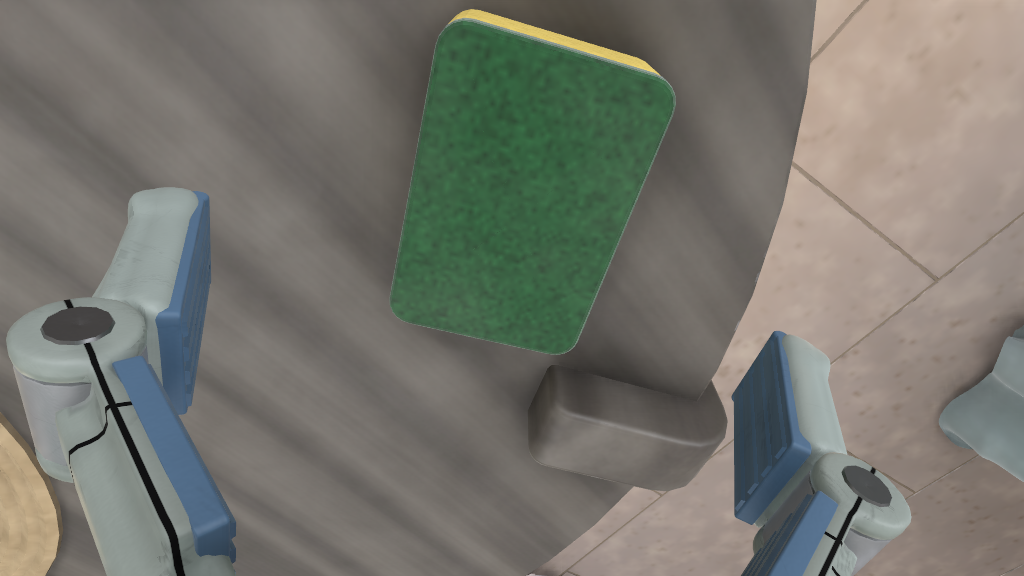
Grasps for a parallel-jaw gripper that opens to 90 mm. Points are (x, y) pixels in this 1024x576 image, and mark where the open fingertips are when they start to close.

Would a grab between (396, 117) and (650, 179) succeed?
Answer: Yes

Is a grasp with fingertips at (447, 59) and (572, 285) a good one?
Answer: No

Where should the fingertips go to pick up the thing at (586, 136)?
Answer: [[385, 151], [640, 217]]

